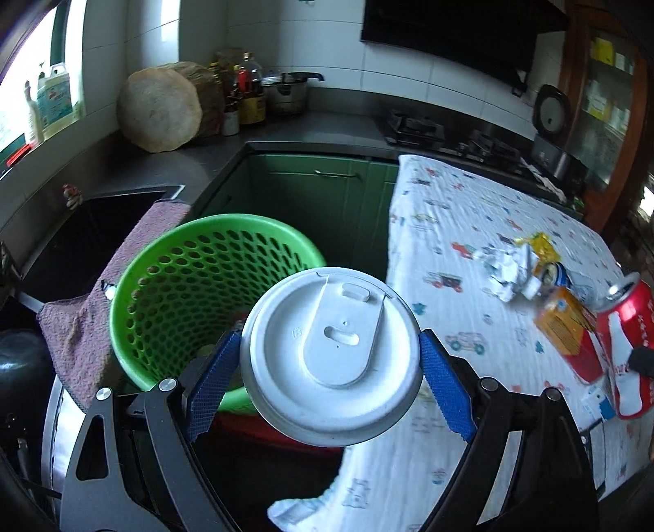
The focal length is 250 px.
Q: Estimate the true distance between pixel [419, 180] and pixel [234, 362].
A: 0.526 m
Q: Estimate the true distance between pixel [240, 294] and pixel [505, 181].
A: 0.932 m
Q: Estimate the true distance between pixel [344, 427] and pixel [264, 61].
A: 1.313 m
